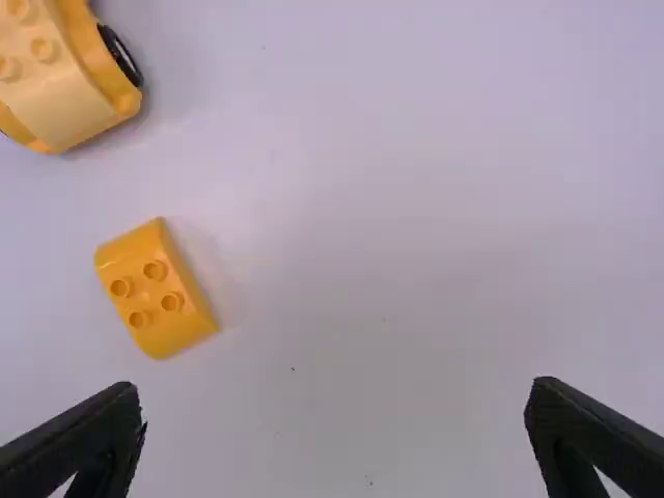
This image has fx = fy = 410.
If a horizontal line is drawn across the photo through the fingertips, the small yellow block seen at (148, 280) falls above it.
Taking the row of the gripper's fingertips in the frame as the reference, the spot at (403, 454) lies below it.
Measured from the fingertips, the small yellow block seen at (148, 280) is 12 centimeters away.
